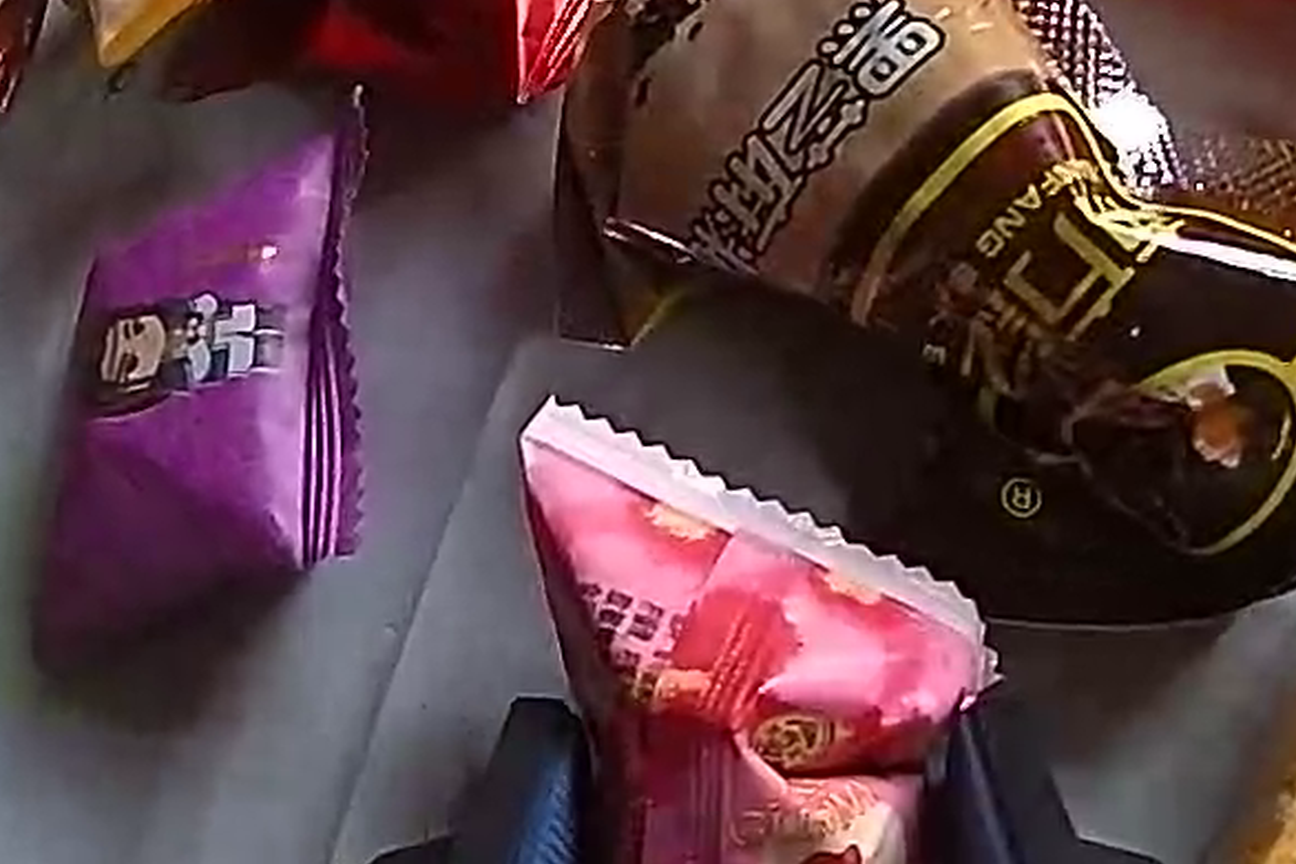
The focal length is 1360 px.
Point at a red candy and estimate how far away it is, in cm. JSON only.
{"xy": [764, 681], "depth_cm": 10.1}
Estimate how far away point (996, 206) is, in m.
0.116
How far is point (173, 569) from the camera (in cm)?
13.9
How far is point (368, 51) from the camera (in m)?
0.177
